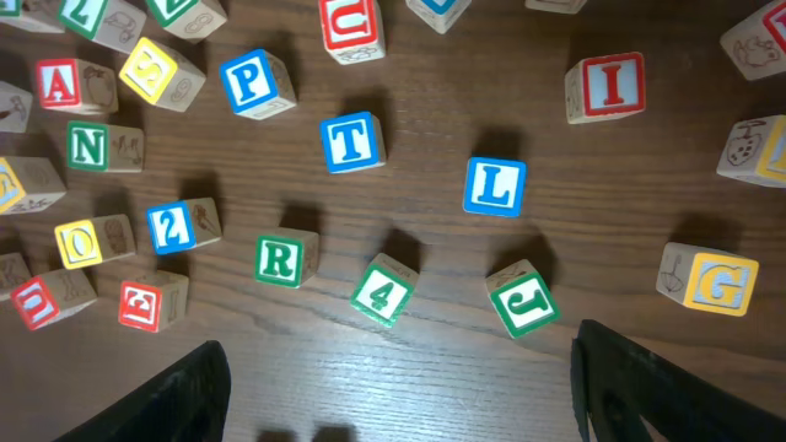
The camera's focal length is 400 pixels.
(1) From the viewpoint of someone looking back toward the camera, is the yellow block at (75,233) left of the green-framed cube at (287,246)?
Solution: no
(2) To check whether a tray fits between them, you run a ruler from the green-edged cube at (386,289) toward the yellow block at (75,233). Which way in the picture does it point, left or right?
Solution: left
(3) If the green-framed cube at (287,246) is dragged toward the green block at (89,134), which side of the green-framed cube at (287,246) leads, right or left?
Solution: left
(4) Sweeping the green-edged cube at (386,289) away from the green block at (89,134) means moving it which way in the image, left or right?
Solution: right
